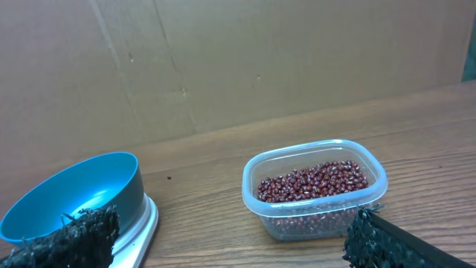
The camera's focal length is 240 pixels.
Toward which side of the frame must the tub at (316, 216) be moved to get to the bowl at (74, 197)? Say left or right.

left

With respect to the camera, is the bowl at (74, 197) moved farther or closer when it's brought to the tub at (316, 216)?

closer

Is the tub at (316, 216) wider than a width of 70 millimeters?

yes

